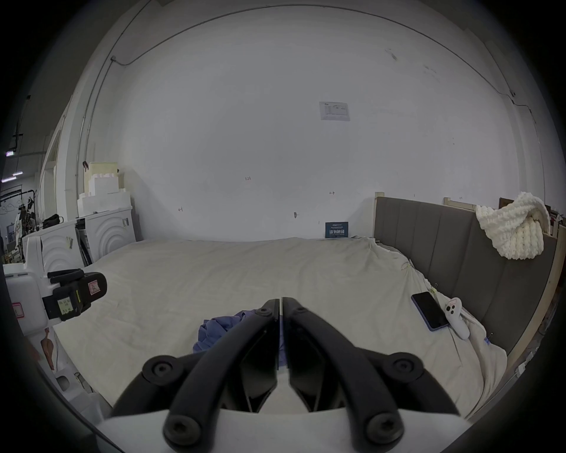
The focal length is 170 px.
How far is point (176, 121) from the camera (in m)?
1.105
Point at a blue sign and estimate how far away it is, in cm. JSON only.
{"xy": [335, 229], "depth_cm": 120.6}
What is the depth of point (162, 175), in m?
1.225
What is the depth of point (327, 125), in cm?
105.0
